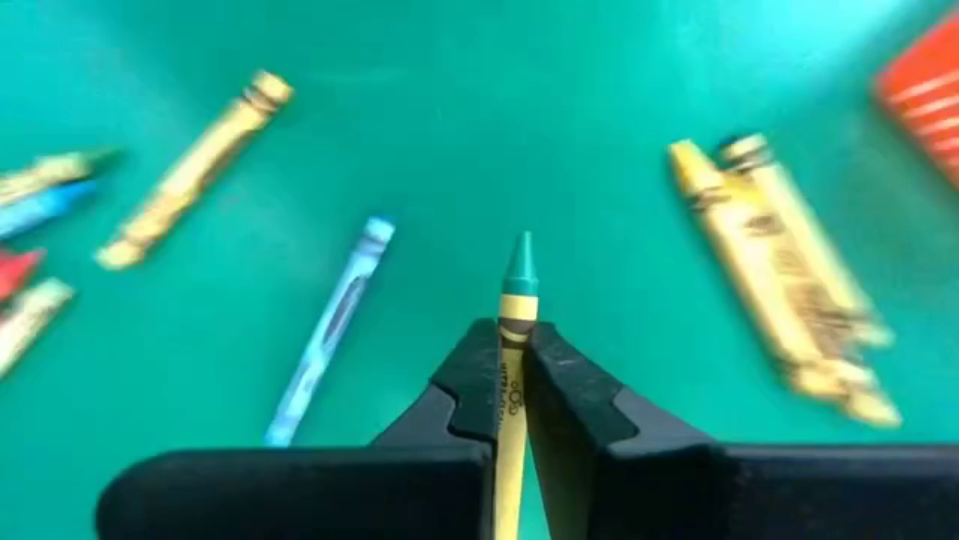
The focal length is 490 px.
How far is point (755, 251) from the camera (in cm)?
15.8
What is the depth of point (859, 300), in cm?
16.2
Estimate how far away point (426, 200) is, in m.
0.16
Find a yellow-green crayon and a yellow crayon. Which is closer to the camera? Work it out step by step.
Yellow-green crayon: at (520, 284), depth ≈ 10.4 cm
Yellow crayon: at (250, 111), depth ≈ 16.1 cm
Comparison: 10.4 < 16.1
Closer: yellow-green crayon
